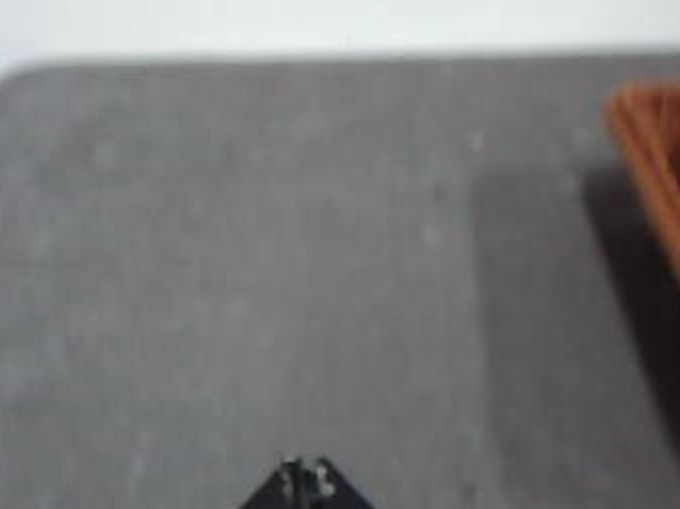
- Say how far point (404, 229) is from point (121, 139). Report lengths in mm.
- The real-world distance between point (404, 229) and point (121, 139) is approximately 235 millimeters.
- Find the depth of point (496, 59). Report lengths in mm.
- Point (496, 59) appears at a camera distance of 721 millimeters.
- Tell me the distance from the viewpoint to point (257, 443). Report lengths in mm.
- The distance between the camera and point (257, 443) comes out to 320 millimeters.
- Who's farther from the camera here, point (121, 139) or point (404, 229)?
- Of point (121, 139) and point (404, 229), the more distant from the viewpoint is point (121, 139).
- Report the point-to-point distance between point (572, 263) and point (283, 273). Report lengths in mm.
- Measured in 3D, the distance from point (572, 263) to point (283, 273) is 134 millimeters.
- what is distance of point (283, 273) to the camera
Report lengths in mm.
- The range from the camera to point (283, 273) is 425 millimeters.
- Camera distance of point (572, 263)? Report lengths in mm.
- In camera coordinates, point (572, 263) has a depth of 425 millimeters.
